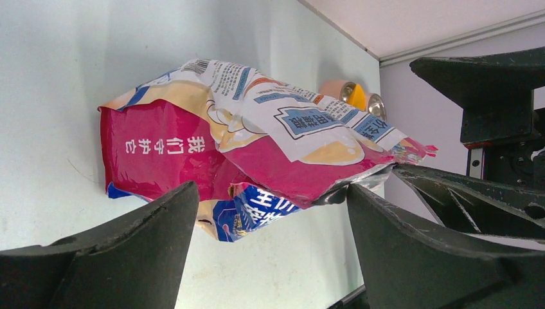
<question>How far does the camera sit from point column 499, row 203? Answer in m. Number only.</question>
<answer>0.170</answer>
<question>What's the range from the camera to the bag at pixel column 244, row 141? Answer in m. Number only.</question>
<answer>0.192</answer>
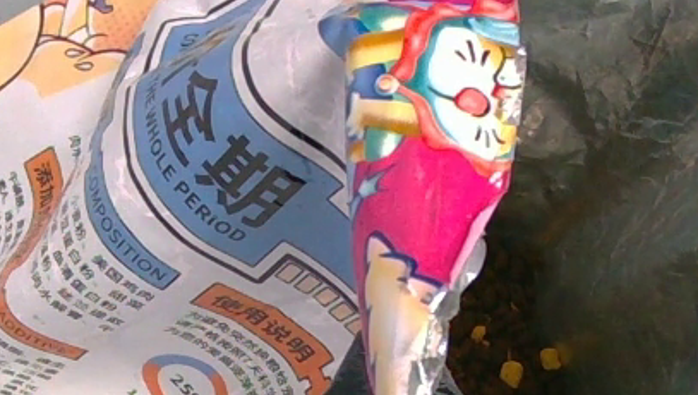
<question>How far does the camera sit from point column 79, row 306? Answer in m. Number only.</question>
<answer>0.168</answer>
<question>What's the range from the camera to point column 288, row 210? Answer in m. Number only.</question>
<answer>0.136</answer>
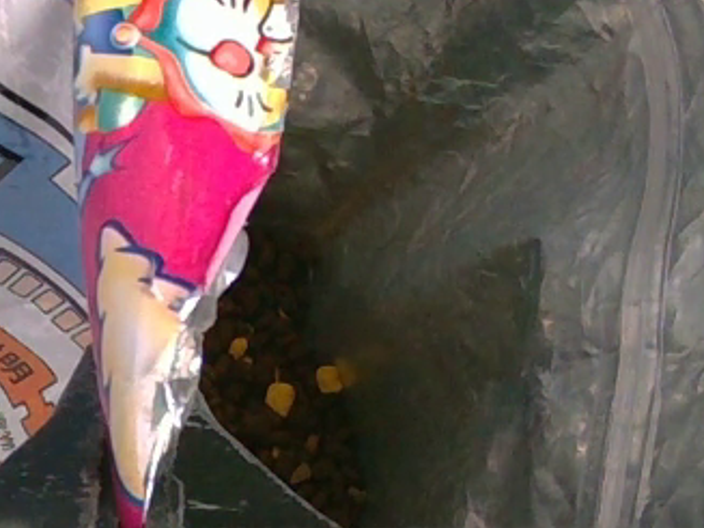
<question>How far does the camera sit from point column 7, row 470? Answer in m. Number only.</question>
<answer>0.087</answer>
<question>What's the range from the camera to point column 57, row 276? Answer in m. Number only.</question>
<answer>0.142</answer>
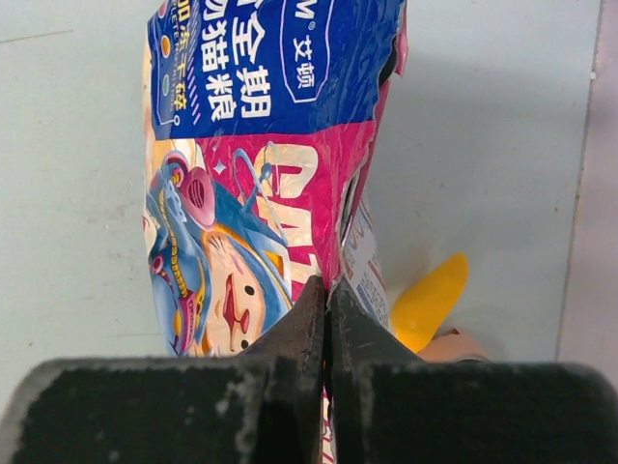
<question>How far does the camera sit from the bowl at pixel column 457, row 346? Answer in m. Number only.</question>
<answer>0.492</answer>
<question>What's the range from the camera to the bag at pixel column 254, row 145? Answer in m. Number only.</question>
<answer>0.164</answer>
